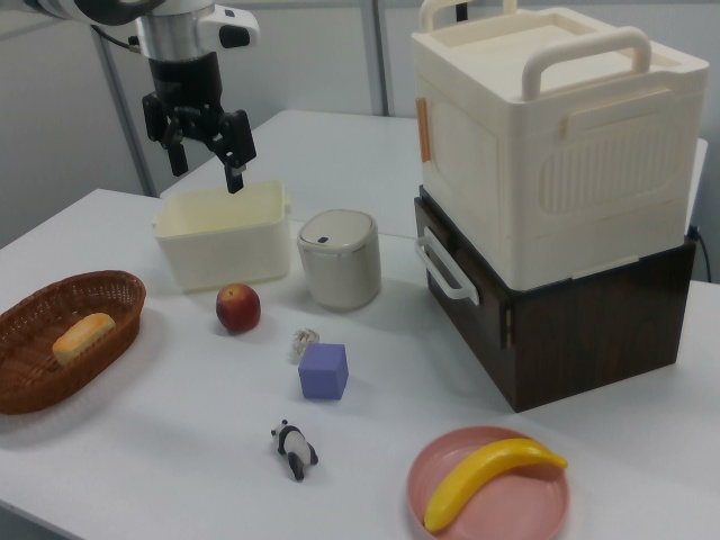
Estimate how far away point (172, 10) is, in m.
0.69
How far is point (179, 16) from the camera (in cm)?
69.8
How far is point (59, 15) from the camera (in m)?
0.65
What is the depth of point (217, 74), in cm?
77.1
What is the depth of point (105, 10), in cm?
62.1
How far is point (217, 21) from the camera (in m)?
0.72
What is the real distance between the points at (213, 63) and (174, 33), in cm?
6.0
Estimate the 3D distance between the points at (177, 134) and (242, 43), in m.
0.16
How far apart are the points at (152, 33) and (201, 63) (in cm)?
6.1
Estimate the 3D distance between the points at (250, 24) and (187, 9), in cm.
6.9
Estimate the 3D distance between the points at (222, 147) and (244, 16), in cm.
14.8
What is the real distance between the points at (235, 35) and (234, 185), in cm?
17.7
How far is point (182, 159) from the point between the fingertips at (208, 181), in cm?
4.8
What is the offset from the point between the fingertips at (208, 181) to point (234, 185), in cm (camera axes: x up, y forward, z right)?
-0.8, -3.4, 3.9
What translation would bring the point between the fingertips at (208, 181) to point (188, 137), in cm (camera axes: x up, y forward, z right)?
4.7, -4.2, -1.5
